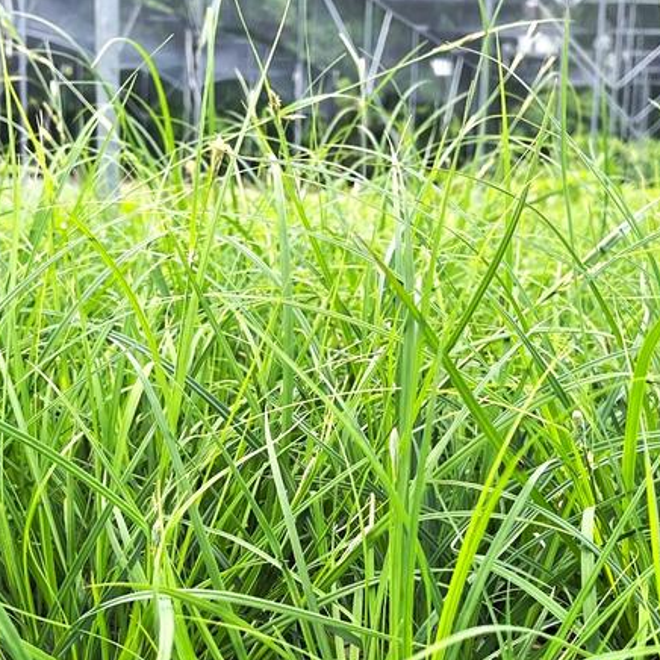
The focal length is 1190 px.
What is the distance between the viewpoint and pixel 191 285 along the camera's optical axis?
0.68 metres

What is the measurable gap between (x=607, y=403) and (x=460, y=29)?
6977 mm

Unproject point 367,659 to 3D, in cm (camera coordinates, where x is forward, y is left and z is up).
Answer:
(52, -2, -15)

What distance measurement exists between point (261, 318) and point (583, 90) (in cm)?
702

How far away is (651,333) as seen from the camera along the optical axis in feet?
1.51

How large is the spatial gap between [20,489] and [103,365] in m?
0.09

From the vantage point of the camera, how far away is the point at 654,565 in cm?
47

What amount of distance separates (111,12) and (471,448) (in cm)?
178

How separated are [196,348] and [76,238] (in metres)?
0.23

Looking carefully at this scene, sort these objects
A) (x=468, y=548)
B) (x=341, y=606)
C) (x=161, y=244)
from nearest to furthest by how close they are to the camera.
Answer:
1. (x=468, y=548)
2. (x=341, y=606)
3. (x=161, y=244)

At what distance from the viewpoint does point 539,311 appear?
805 mm

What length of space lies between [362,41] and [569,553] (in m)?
6.98

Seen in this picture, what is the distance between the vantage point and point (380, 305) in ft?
2.55

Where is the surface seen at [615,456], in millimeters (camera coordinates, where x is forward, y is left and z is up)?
(633, -153, -68)

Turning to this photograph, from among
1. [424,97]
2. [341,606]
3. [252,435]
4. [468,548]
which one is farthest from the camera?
[424,97]

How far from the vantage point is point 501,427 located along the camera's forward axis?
2.21ft

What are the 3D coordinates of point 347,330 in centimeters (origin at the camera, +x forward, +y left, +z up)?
(84, -1, 0)

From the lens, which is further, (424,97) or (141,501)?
(424,97)

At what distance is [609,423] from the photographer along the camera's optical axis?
71cm

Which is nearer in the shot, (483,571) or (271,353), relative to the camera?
(483,571)

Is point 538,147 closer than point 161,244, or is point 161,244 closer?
point 538,147

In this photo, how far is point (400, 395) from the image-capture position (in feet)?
1.83

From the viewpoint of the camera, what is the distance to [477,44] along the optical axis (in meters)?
5.73
